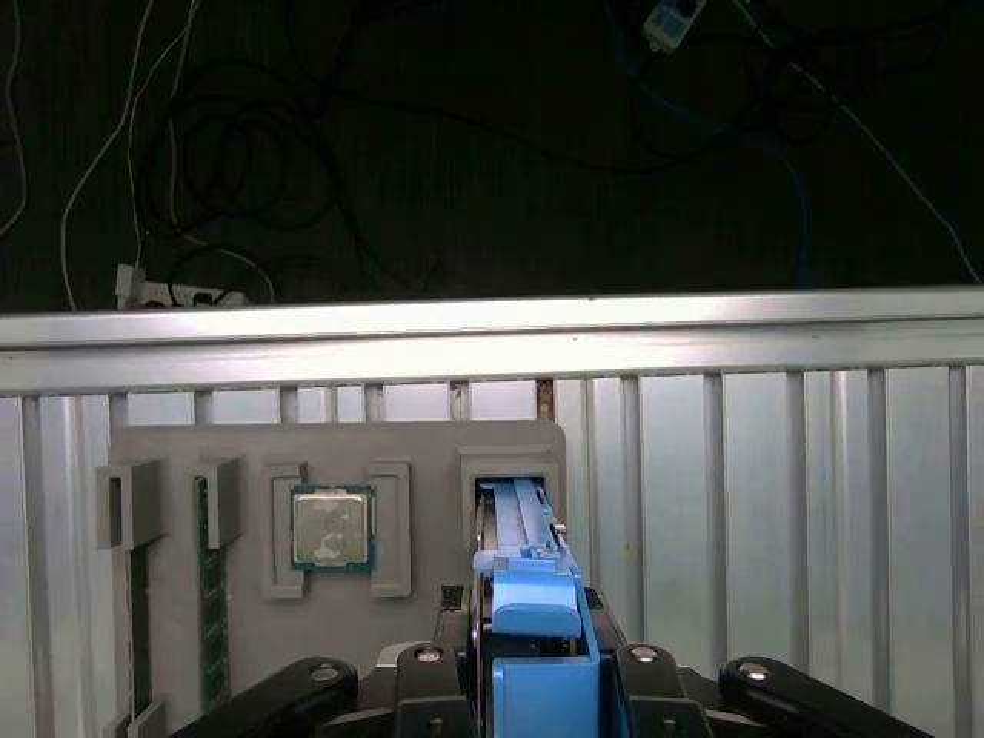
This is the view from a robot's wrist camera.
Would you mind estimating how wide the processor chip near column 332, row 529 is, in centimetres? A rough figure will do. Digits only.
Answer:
4
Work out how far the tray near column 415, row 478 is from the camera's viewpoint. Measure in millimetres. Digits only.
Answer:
276
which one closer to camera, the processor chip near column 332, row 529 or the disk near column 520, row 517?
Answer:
disk
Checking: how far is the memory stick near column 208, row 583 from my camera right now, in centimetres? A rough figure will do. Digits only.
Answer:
26
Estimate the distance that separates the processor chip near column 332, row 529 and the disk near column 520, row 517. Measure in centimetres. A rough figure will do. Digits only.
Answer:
11
